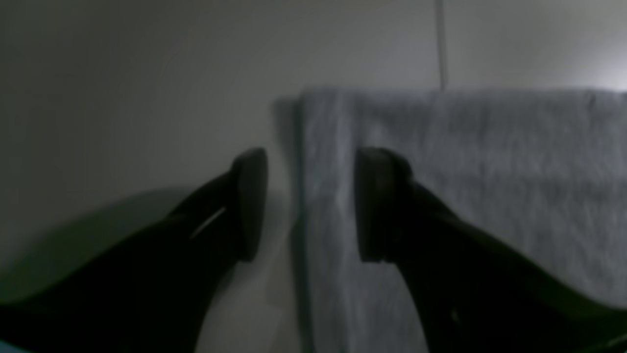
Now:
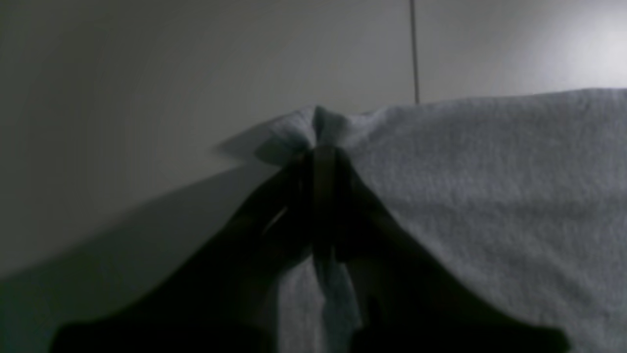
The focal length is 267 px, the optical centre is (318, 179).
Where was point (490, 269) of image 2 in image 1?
[514, 233]
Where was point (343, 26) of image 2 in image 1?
[379, 32]
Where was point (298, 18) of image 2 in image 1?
[346, 27]
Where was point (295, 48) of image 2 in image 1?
[343, 46]
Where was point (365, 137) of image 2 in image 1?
[397, 112]
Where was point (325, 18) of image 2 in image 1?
[366, 27]
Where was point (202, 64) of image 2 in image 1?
[273, 55]
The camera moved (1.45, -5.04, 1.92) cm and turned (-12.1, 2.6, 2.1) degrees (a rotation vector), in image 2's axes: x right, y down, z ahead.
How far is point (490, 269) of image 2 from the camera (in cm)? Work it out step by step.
Same point in image 1: (514, 233)
Lens distortion: small
With the camera's turn undone = (514, 233) rotated by (12.1, -2.6, -2.1) degrees = (494, 169)
Parallax in y = 169 - 269 = -100 px
Pixels from centre = 169 - 179 = -10 px
Depth = (focal length · move down - pixels from centre · move ahead) / parallax = (267 · (-5.04) - (-10) · 1.92) / (-100) = (-1345.68 - (-19.2)) / (-100) = -1326.48 / (-100) = 13.3 cm
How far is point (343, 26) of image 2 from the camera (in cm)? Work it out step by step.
Same point in image 1: (379, 32)
Lens distortion: small
With the camera's turn undone = (379, 32) rotated by (12.1, -2.6, -2.1) degrees = (368, -53)
Parallax in y = -53 - 26 = -79 px
Pixels from centre = -53 - 179 = -232 px
Depth = (focal length · move down - pixels from centre · move ahead) / parallax = (267 · (-5.04) - (-232) · 1.92) / (-79) = (-1345.68 - (-445.44)) / (-79) = -900.24 / (-79) = 11.4 cm
